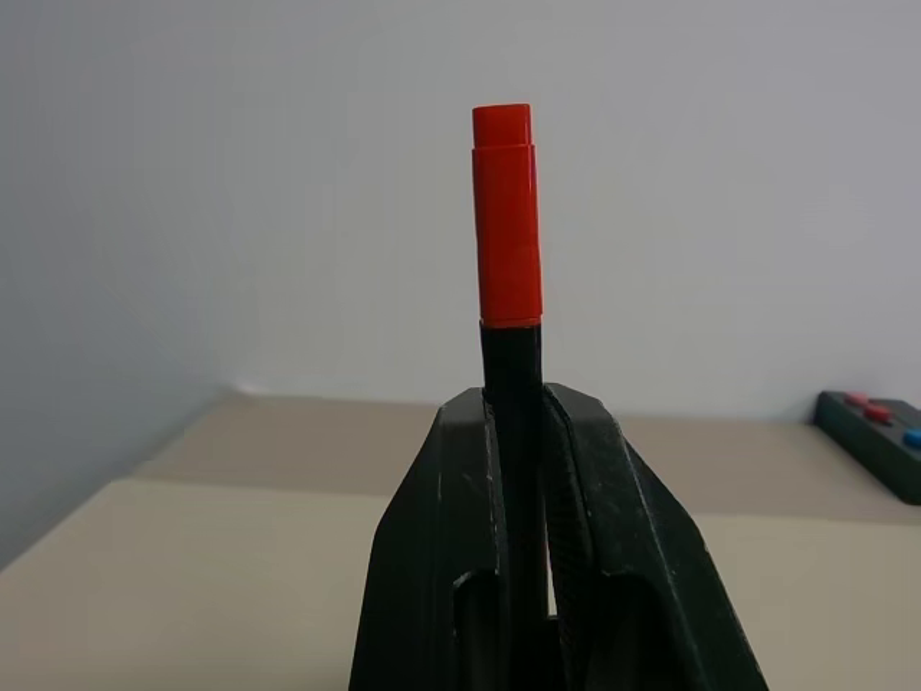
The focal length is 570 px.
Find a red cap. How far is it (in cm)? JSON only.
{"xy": [507, 216], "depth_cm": 9.2}
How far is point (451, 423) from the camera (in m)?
0.086
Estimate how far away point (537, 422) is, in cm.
9.2
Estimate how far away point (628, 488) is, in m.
0.067
